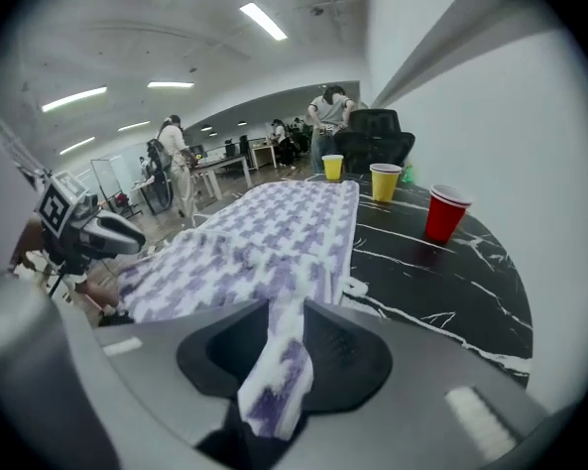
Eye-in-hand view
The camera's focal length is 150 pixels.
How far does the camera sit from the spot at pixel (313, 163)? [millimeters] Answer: 1773 mm
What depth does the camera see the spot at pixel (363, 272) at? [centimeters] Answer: 19.1 cm
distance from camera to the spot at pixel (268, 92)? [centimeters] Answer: 290.0 cm
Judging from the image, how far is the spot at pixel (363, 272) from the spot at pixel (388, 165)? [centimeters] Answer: 30.5 cm
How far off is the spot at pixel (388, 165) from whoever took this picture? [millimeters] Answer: 325 mm
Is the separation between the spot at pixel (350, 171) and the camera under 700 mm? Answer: no
